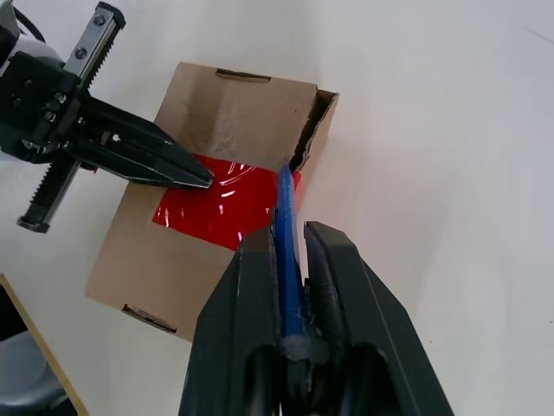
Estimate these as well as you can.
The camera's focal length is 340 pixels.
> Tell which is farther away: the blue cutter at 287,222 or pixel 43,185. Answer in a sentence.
Depth comparison of the blue cutter at 287,222 and pixel 43,185: the farther is pixel 43,185.
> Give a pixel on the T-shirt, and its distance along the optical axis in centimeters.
I can't tell, because I don't see any T-shirt.
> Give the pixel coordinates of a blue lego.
The camera can't see the blue lego from here.
